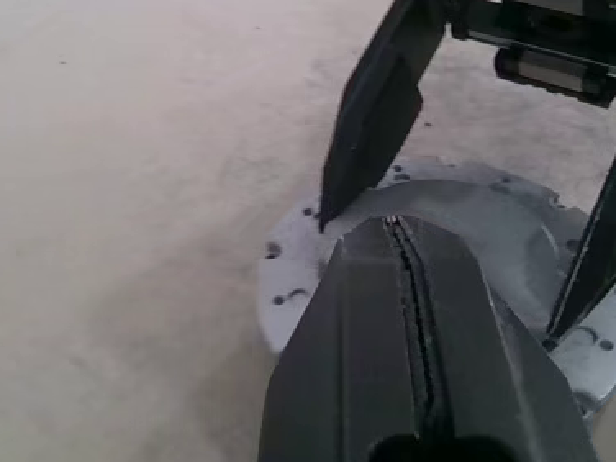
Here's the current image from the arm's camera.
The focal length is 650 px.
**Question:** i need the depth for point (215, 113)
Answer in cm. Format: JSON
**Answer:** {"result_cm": 26.5}

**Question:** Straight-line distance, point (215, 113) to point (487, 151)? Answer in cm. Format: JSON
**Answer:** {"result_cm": 11.0}

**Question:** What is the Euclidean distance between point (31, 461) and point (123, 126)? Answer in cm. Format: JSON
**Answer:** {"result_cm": 13.9}

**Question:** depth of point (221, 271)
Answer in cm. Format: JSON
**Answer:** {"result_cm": 20.4}

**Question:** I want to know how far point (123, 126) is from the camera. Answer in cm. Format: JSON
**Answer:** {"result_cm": 26.1}

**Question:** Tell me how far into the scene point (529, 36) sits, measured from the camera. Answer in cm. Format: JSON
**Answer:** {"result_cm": 17.4}

